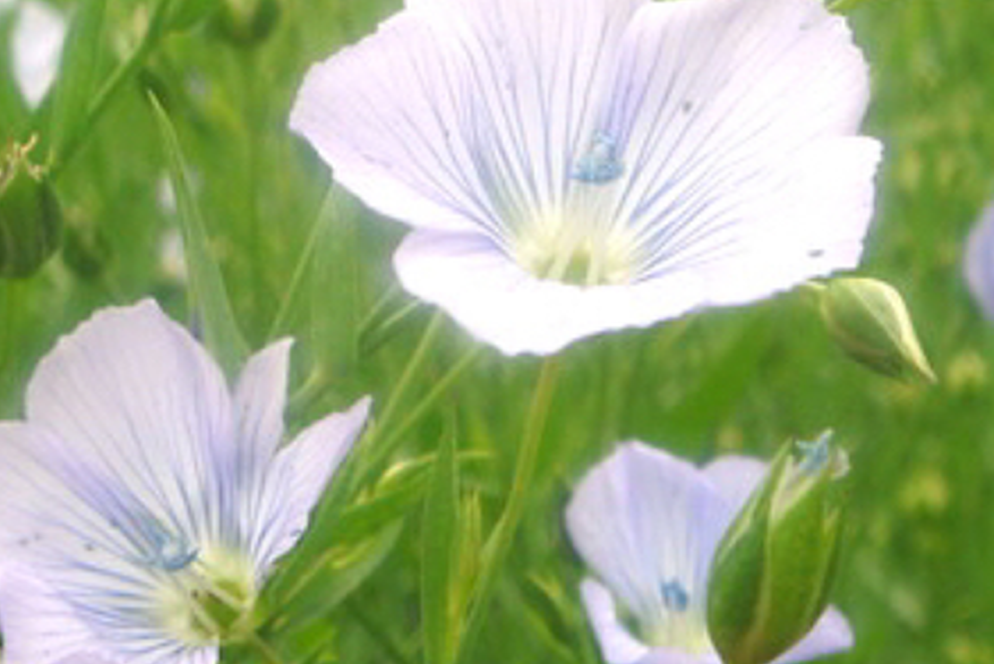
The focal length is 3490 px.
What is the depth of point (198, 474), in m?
0.16
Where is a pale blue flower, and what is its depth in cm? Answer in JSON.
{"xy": [594, 134], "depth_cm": 16.2}
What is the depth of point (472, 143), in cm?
15.9
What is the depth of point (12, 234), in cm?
17.1
